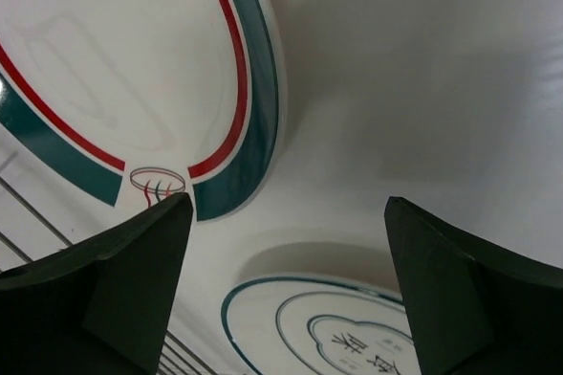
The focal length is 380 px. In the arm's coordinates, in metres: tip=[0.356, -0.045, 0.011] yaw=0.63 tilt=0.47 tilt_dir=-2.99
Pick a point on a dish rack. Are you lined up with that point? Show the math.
Dish rack: at (178, 360)
Spot straight below the gripper: (309, 167)
Error right in the picture ≈ -0.148 m
Error up in the picture ≈ -0.328 m
Picture right, in the arm's axes = (cos(yaw), sin(yaw)) = (cos(0.63), sin(0.63)) = (0.808, 0.589)
Picture up, in the arm's axes = (-sin(yaw), cos(yaw)) = (-0.589, 0.808)
Move = error right × picture right + error up × picture up = -0.148 × (0.808, 0.589) + (-0.328) × (-0.589, 0.808) = (0.074, -0.352) m
Target = tip + move = (0.356, -0.045) + (0.074, -0.352) = (0.430, -0.397) m
Distance to move = √(0.074² + (-0.352)²) = 0.360 m
Lined up (within 0.02 m)? 0.360 ≥ 0.02, so no
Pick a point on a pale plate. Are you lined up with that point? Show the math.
Pale plate: at (131, 50)
Spot straight below the gripper: (309, 167)
Error right in the picture ≈ -0.086 m
Error up in the picture ≈ 0.042 m
Picture right, in the arm's axes = (cos(yaw), sin(yaw)) = (cos(0.63), sin(0.63)) = (0.808, 0.589)
Picture up, in the arm's axes = (-sin(yaw), cos(yaw)) = (-0.589, 0.808)
Move = error right × picture right + error up × picture up = -0.086 × (0.808, 0.589) + 0.042 × (-0.589, 0.808) = (-0.094, -0.017) m
Target = tip + move = (0.356, -0.045) + (-0.094, -0.017) = (0.262, -0.062) m
Distance to move = √((-0.094)² + (-0.017)²) = 0.096 m
Lined up (within 0.02 m)? 0.096 ≥ 0.02, so no
